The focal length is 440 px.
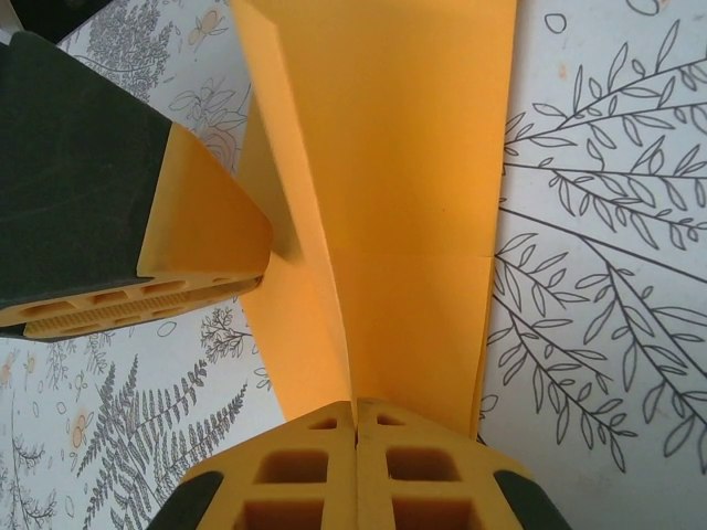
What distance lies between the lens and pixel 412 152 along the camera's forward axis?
91mm

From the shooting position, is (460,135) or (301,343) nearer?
(460,135)

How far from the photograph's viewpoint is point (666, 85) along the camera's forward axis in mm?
77

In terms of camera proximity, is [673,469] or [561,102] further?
[561,102]

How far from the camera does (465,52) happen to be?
9.2cm

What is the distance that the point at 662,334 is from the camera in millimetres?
70

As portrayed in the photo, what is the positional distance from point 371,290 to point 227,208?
43 millimetres

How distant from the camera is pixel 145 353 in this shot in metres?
0.167

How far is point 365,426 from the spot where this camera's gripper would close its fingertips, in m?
0.017

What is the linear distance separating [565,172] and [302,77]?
0.055m

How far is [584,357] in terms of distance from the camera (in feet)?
0.252

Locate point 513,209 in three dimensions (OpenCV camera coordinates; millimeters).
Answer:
(33, -11, 90)

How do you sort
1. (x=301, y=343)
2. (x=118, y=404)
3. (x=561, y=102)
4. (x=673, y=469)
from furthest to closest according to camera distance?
(x=118, y=404) > (x=301, y=343) > (x=561, y=102) > (x=673, y=469)

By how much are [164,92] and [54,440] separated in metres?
0.171

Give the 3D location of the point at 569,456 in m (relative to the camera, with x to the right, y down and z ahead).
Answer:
(0.037, 0.033, 0.075)

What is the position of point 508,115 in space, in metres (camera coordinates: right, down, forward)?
(0.034, -0.033, 0.095)

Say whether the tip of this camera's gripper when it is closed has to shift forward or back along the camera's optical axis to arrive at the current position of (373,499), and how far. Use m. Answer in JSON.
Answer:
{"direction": "back", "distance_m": 0.036}

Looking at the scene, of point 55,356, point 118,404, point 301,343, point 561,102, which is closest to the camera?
point 561,102

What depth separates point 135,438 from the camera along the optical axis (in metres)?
0.160

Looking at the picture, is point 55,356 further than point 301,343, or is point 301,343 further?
point 55,356

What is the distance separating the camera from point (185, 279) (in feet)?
0.330

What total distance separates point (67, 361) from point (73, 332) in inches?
4.37

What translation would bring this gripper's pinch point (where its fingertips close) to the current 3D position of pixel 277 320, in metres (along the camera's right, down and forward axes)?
(-0.022, -0.018, 0.030)

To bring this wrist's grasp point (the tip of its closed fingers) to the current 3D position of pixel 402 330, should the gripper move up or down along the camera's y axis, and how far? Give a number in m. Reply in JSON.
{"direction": "up", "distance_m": 0.020}

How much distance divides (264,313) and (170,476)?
0.067 meters

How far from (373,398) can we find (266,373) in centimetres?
4.4

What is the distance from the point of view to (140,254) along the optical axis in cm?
8.8
